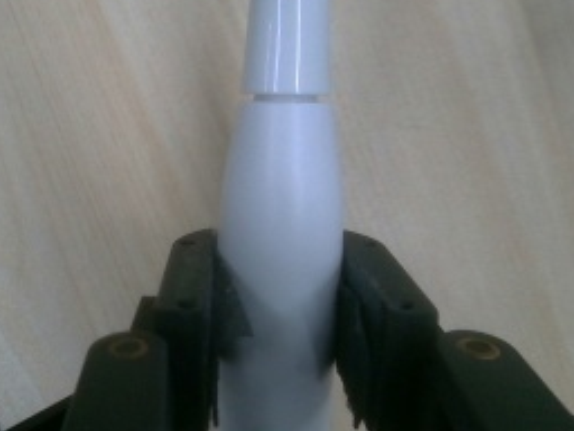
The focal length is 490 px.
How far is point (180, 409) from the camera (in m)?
0.074
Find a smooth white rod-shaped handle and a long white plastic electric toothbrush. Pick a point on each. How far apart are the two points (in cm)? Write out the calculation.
Smooth white rod-shaped handle: at (285, 46), depth: about 7.8 cm
Long white plastic electric toothbrush: at (279, 225), depth: about 8.3 cm
Difference in the image plane: about 2.9 cm
Depth difference = 8.3 - 7.8 = 0.5 cm
Distance = sqrt(difference in the image plane^2 + depth difference^2) = sqrt(2.9^2 + 0.5^2) = 2.9 cm
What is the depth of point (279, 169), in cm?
8.1
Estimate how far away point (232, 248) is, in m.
0.087
